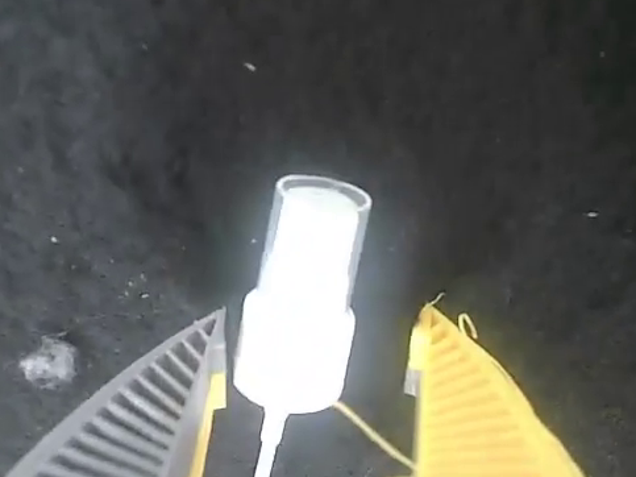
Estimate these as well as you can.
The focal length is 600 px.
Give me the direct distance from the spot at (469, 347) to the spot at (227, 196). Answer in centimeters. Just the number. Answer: 5.6
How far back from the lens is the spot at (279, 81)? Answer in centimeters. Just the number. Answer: 11.2
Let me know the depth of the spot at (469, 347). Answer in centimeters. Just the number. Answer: 11.7
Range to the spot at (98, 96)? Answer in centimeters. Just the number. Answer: 11.0
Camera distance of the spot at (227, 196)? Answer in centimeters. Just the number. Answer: 12.1
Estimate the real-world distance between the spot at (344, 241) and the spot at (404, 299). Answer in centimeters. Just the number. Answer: 3.0
